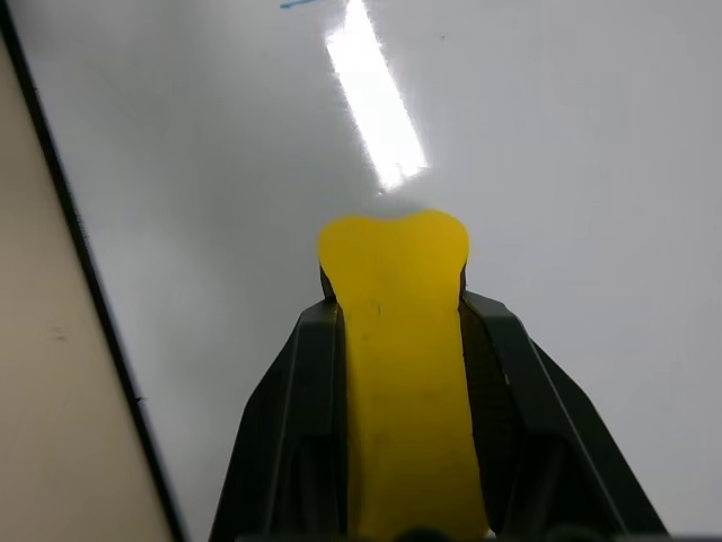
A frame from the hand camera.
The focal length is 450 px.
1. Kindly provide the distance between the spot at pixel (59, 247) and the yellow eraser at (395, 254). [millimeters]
104
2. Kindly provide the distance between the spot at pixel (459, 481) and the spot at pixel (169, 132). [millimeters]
121
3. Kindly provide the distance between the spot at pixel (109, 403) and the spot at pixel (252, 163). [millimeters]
80
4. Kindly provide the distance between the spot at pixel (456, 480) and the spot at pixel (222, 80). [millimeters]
124
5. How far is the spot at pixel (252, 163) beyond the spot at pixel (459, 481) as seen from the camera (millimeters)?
57
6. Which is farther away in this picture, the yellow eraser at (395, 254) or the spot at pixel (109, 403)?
spot at pixel (109, 403)
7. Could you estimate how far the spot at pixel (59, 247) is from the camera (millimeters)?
132
